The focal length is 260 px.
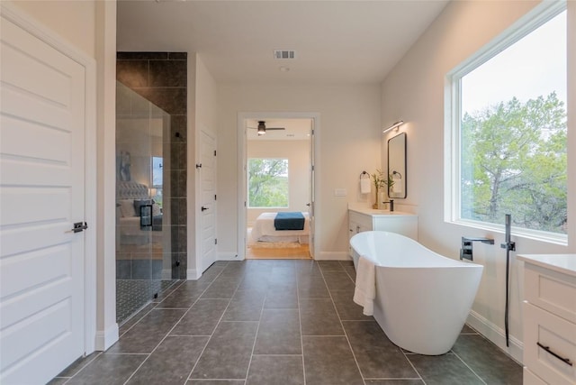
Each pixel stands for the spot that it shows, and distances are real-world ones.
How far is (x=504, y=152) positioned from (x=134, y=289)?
344 centimetres

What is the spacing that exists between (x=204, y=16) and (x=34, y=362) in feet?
9.92

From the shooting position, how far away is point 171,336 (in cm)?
202

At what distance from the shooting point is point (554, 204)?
1.58m

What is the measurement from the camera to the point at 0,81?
49.1 inches

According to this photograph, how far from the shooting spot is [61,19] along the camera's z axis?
1.57 m

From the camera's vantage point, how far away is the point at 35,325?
1.42 metres

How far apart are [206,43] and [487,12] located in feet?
9.13

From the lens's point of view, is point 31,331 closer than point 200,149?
Yes

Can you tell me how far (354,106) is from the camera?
4328 millimetres

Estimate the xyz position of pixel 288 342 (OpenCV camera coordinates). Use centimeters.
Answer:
(0, 112, 194)

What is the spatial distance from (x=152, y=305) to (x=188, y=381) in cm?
132

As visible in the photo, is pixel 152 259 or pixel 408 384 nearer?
pixel 408 384

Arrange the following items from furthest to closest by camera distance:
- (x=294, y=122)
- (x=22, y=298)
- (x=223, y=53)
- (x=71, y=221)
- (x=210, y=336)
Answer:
(x=294, y=122) → (x=223, y=53) → (x=210, y=336) → (x=71, y=221) → (x=22, y=298)

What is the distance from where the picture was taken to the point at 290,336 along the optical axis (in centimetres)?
202

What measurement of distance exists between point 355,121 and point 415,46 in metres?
1.39

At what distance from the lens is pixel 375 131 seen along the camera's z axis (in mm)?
4328

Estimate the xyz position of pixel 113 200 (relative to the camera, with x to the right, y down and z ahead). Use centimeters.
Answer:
(-132, 6, 196)

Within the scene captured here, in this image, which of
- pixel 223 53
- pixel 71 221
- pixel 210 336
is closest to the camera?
pixel 71 221

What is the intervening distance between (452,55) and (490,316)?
2257 millimetres

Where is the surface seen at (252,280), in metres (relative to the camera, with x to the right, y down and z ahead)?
(-0.45, 1.12, 3.28)

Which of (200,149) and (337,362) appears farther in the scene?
(200,149)

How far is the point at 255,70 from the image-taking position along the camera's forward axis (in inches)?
150
